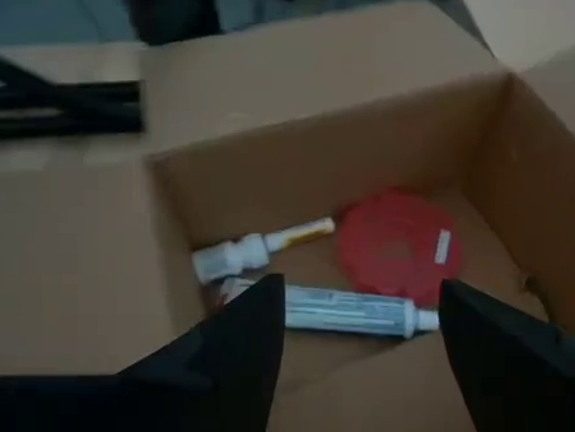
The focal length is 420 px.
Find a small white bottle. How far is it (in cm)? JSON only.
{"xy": [221, 261], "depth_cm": 39.3}
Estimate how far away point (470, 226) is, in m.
0.447
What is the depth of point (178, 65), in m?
0.355
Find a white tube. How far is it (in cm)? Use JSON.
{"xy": [323, 309], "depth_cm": 36.8}
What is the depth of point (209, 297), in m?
0.396
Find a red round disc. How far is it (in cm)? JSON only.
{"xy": [396, 238], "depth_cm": 41.3}
